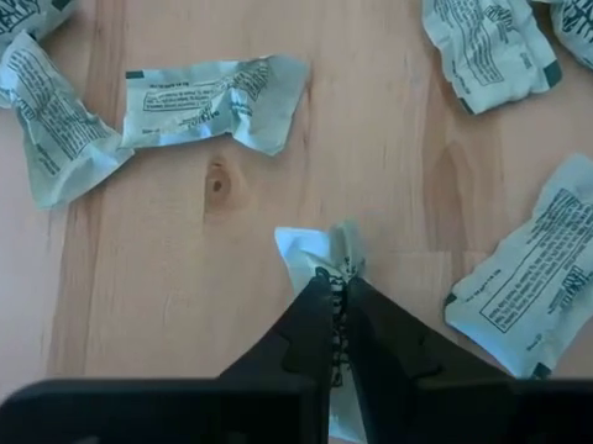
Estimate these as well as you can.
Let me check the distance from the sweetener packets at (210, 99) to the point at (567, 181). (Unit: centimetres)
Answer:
Looks like 10.1 centimetres.
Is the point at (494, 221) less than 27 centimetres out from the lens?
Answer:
Yes.
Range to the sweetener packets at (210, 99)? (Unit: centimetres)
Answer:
11.9 centimetres.
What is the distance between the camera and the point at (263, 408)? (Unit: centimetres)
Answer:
I'd say 3.5 centimetres.
